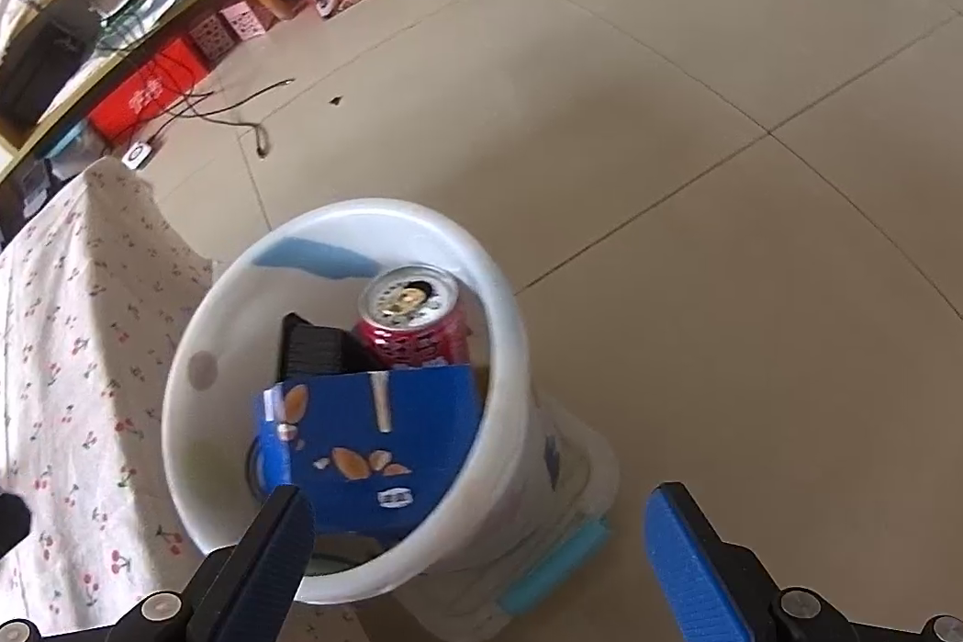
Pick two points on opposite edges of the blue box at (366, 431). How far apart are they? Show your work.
Real size ≈ 7.4 cm
Edges: (362, 373), (375, 538)
Size in pixels = √((375 − 362)² + (538 − 373)²) = 166 px
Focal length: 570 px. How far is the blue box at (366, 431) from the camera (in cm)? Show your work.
Distance = focal length × real size / size in pixels = 570 × 7.4 / 166 = 25.4 cm
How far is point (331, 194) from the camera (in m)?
0.729
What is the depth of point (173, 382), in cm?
26.0
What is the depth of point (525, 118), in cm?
69.1
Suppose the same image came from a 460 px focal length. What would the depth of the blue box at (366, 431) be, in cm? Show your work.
Distance = focal length × real size / size in pixels = 460 × 7.4 / 166 = 20.5 cm
